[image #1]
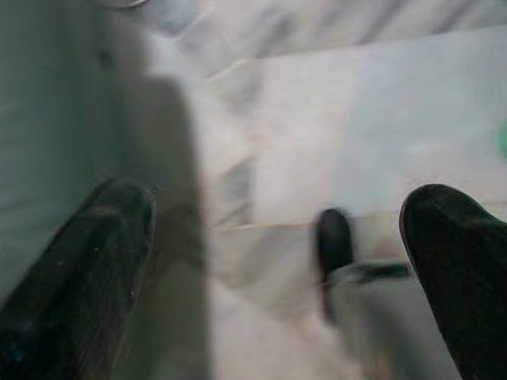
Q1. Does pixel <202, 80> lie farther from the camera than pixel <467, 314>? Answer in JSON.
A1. {"answer": true}

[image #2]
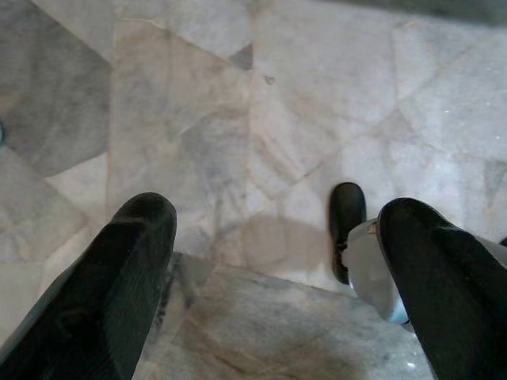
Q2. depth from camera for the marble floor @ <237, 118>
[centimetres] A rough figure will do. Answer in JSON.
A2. {"answer_cm": 67}

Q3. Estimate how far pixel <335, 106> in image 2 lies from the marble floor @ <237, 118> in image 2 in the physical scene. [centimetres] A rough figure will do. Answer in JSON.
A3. {"answer_cm": 20}

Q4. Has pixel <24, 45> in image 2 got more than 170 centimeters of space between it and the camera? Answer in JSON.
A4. {"answer": false}

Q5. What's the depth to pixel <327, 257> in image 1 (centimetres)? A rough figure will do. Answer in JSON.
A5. {"answer_cm": 66}

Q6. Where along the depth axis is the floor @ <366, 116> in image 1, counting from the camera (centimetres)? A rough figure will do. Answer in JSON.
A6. {"answer_cm": 67}

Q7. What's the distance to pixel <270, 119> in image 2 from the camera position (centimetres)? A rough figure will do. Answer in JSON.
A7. {"answer_cm": 66}

